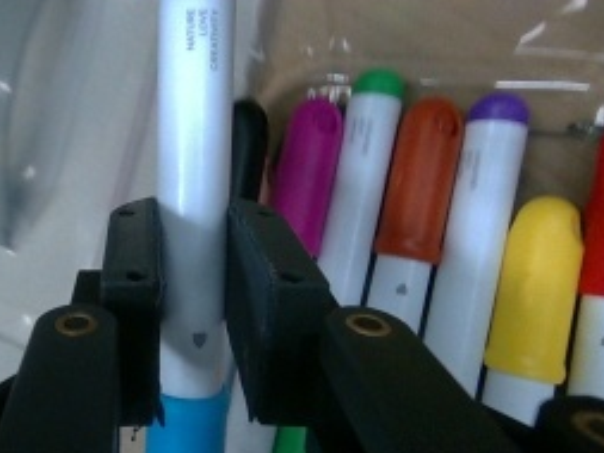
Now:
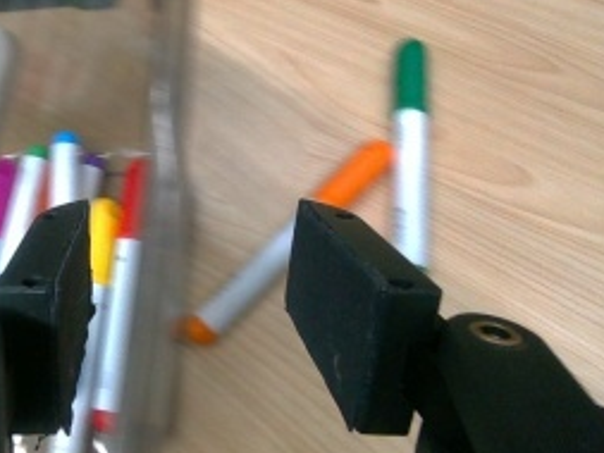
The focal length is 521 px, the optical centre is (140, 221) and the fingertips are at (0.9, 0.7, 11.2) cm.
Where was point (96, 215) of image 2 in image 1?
[540, 234]
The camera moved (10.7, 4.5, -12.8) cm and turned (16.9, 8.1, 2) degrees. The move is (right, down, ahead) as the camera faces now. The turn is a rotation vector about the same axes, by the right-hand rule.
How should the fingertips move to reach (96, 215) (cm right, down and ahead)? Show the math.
Match in image 1: (540, 234)
Lens distortion: small
Corrected for the turn = (540, 234) rotated by (-16.9, -8.1, -2) degrees = (451, 373)
Shift in x = 451 - 96 = 355 px
Pixels from centre = 451 - 140 = 311 px
Depth = (focal length * move right - pixels from centre * move ahead) / shift = (521 * 10.7 - 311 * (-12.8)) / 355 = (5574.7 - (-3980.8)) / 355 = 9555.5 / 355 = 26.9 cm
Right of the camera = (x - centre x) * depth / focal length = (96 - 140) * 26.9 / 521 = -2.3 cm
Down from the camera = (y - centre y) * depth / focal length = (215 - 221) * 26.9 / 521 = -0.3 cm
Offset = (right, down, depth) - fingertips = (-2.3, -0.3, 26.9) - (0.9, 0.7, 11.2) = (-3.2, -1.0, 15.7) cm
If I closed now, would that point be between the fingertips? no
